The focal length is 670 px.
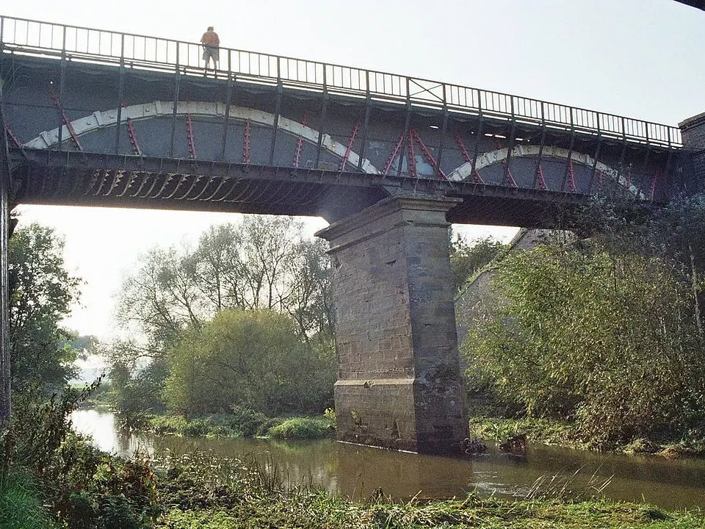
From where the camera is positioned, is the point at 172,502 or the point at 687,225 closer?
the point at 172,502

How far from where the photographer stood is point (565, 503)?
28.1ft

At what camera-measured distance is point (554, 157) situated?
1873 centimetres

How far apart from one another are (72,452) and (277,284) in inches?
1149

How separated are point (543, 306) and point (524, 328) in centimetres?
153

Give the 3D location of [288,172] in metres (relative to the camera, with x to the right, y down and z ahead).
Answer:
(-1.42, -2.03, 14.83)

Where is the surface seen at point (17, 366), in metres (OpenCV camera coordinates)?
(-9.80, 2.99, 19.61)

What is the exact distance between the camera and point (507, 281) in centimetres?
1776

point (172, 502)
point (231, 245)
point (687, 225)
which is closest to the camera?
point (172, 502)

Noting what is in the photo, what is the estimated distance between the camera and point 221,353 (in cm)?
2695

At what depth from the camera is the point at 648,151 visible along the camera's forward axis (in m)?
19.9

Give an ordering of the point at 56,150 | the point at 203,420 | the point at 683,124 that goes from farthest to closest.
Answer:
the point at 203,420, the point at 683,124, the point at 56,150

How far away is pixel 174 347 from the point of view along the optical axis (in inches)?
1203

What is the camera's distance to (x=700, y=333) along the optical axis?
1380 centimetres

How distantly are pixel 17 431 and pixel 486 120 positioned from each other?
12983 millimetres

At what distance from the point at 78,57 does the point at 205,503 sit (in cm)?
893

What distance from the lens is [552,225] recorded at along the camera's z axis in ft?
60.4

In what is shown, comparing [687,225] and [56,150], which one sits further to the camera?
[687,225]

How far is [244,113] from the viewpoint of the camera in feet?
49.0

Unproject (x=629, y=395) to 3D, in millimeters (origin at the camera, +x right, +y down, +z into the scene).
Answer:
(5759, 2723, 14065)

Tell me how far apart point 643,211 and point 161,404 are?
2522 cm

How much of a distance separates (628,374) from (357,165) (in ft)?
24.3

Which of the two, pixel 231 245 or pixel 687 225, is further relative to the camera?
pixel 231 245
